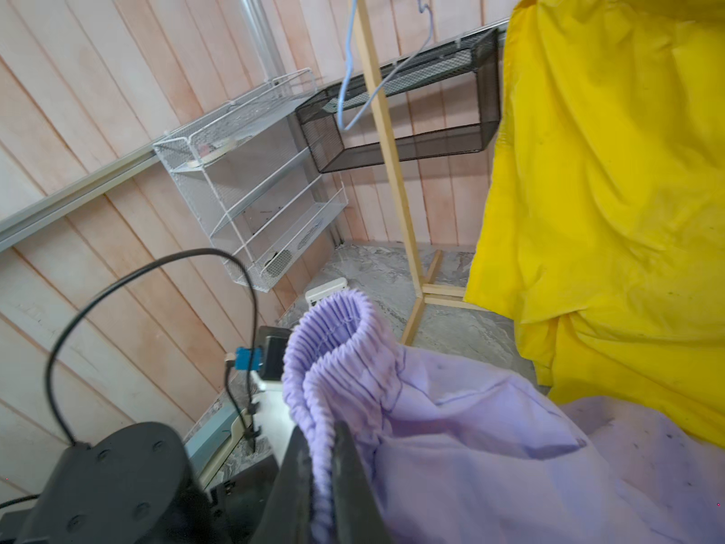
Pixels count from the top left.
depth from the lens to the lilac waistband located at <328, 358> 0.109 m.
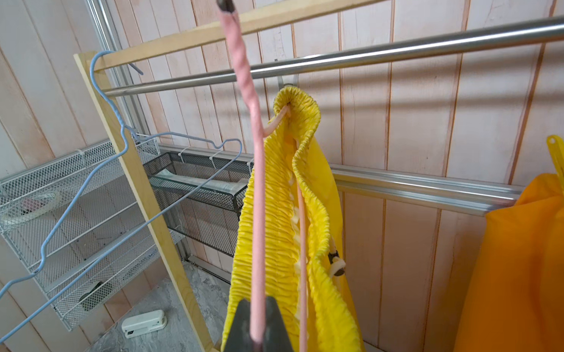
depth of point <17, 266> 0.513 m.
